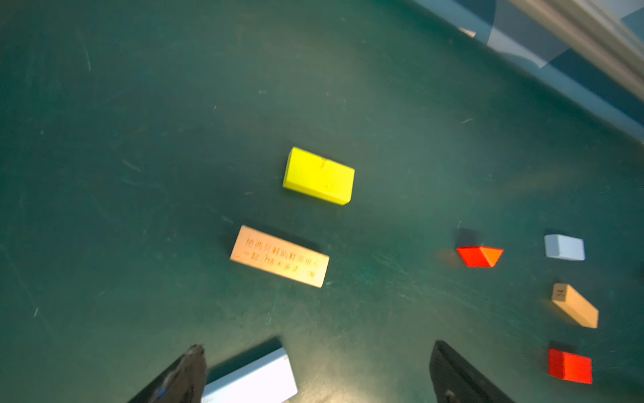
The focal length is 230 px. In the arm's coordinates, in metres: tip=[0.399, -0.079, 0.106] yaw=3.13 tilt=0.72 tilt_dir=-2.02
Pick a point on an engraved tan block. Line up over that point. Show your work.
Engraved tan block: pixel (260, 251)
Where the gripper would land: (279, 296)
Gap right in the image ≈ -0.017 m
Gap up in the image ≈ 0.034 m
Image right, in the arm's axes = (cos(yaw), sin(yaw)) = (cos(3.13), sin(3.13)) = (-1.000, 0.012)
Image up, in the arm's axes = (-sin(yaw), cos(yaw)) = (-0.012, -1.000)
Move = gap right × image right + gap up × image up = -0.017 × (-1.000, 0.012) + 0.034 × (-0.012, -1.000) = (0.017, -0.034) m
Target = tip + move = (0.399, -0.079) + (0.017, -0.034) = (0.416, -0.113) m
Distance to move = √(0.017² + (-0.034)²) = 0.038 m
Already lined up (within 0.02 m)? 0.038 ≥ 0.02, so no
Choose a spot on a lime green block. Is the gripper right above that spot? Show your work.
Lime green block: pixel (316, 177)
Where the gripper would land: (279, 296)
Gap right in the image ≈ 0.025 m
Gap up in the image ≈ 0.089 m
Image right, in the arm's axes = (cos(yaw), sin(yaw)) = (cos(3.13), sin(3.13)) = (-1.000, 0.012)
Image up, in the arm's axes = (-sin(yaw), cos(yaw)) = (-0.012, -1.000)
Move = gap right × image right + gap up × image up = 0.025 × (-1.000, 0.012) + 0.089 × (-0.012, -1.000) = (-0.026, -0.089) m
Target = tip + move = (0.399, -0.079) + (-0.026, -0.089) = (0.373, -0.168) m
Distance to move = √((-0.026)² + (-0.089)²) = 0.093 m
Lined up (within 0.02 m)? 0.093 ≥ 0.02, so no
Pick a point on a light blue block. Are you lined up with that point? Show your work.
Light blue block: pixel (564, 247)
Where the gripper would land: (279, 296)
Gap right in the image ≈ 0.381 m
Gap up in the image ≈ 0.038 m
Image right, in the arm's axes = (cos(yaw), sin(yaw)) = (cos(3.13), sin(3.13)) = (-1.000, 0.012)
Image up, in the arm's axes = (-sin(yaw), cos(yaw)) = (-0.012, -1.000)
Move = gap right × image right + gap up × image up = 0.381 × (-1.000, 0.012) + 0.038 × (-0.012, -1.000) = (-0.381, -0.033) m
Target = tip + move = (0.399, -0.079) + (-0.381, -0.033) = (0.018, -0.112) m
Distance to move = √((-0.381)² + (-0.033)²) = 0.382 m
Lined up (within 0.02 m)? 0.382 ≥ 0.02, so no
